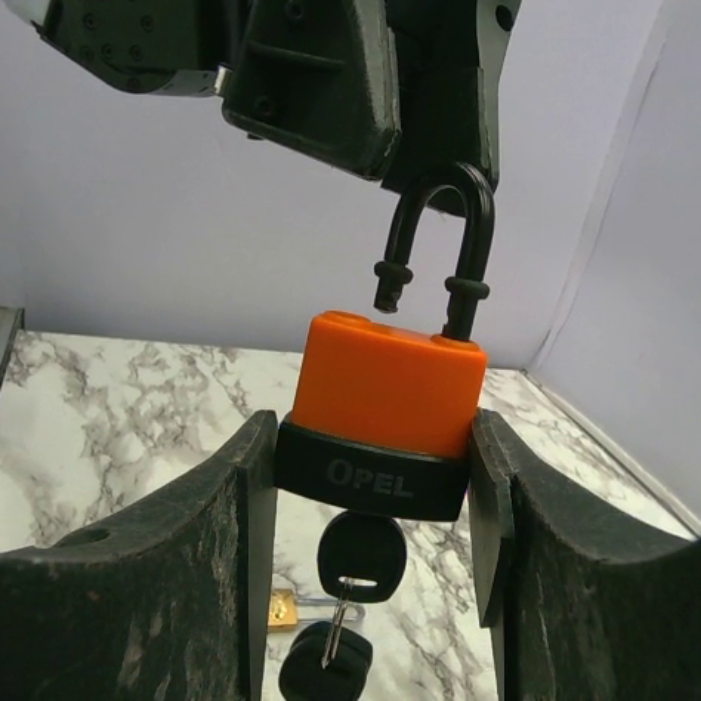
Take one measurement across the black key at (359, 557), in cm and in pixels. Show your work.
Physical size ≈ 2.1 cm
Edge pixels: (318, 557), (405, 557)
Size in pixels = 405 - 318 = 87 px
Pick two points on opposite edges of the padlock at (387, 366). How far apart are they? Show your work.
Physical size ≈ 8.1 cm
Edge pixels: (364, 512), (417, 181)
Size in pixels = sqrt((417 - 364)^2 + (512 - 181)^2) = 335 px
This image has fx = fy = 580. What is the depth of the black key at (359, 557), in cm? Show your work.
Distance = focal length * physical size / size in pixels = 580 * 2.1 / 87 = 14.0 cm
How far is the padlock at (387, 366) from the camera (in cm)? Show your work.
Distance = focal length * physical size / size in pixels = 580 * 8.1 / 335 = 14.0 cm
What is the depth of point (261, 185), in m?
0.70
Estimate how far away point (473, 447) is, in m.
0.12
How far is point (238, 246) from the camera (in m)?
0.72
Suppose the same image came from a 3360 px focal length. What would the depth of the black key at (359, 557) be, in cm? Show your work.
Distance = focal length * physical size / size in pixels = 3360 * 2.1 / 87 = 81.1 cm
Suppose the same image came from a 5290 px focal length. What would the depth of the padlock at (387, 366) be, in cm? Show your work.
Distance = focal length * physical size / size in pixels = 5290 * 8.1 / 335 = 127.9 cm
